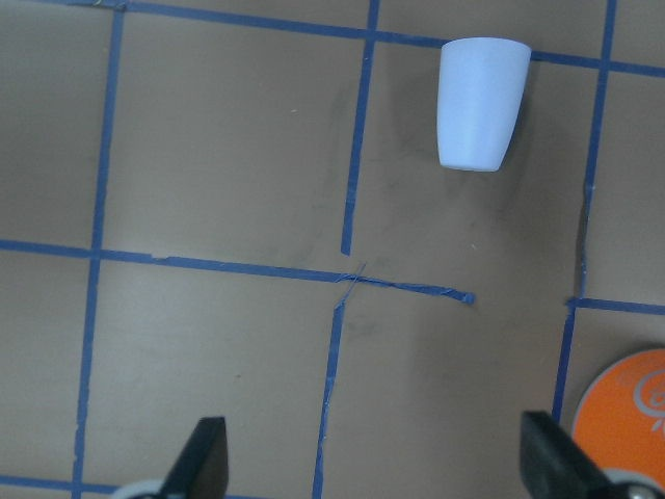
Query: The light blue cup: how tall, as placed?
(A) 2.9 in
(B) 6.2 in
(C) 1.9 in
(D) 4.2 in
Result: A
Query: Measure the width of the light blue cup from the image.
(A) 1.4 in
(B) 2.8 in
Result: B
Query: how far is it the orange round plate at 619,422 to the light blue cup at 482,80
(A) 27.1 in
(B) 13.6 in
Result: B
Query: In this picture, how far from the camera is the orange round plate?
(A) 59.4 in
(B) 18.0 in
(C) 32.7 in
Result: B
